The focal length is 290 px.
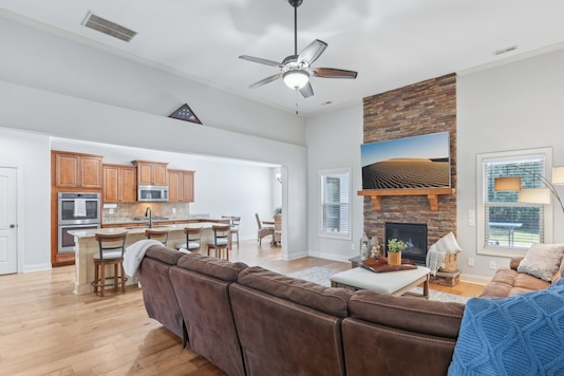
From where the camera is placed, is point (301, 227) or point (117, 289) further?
point (301, 227)

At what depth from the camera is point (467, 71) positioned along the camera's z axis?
15.5 ft

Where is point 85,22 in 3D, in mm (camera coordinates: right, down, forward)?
(-2361, -1981, 3630)

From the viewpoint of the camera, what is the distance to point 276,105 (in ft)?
21.5

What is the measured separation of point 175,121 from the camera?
16.0 feet

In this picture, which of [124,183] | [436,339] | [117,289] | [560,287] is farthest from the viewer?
[124,183]

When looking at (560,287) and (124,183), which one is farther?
(124,183)

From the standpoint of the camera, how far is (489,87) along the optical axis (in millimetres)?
4542

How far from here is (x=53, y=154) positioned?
249 inches

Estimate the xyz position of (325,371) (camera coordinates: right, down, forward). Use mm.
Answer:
(227, 944, 1458)

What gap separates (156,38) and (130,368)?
12.5 feet

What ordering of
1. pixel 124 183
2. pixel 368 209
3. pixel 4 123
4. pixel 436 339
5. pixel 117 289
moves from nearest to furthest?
1. pixel 436 339
2. pixel 4 123
3. pixel 117 289
4. pixel 368 209
5. pixel 124 183

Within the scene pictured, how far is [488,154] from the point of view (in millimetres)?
4508

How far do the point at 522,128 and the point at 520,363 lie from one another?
177 inches

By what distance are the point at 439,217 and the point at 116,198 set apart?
751cm

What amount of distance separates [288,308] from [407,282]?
209 cm

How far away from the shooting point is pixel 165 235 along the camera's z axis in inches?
190

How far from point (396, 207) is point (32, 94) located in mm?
5799

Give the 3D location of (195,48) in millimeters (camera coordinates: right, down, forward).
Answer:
(-1195, -1949, 4156)

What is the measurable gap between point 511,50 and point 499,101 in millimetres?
736

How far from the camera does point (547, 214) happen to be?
3.99 metres

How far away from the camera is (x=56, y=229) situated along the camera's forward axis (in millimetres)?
6201
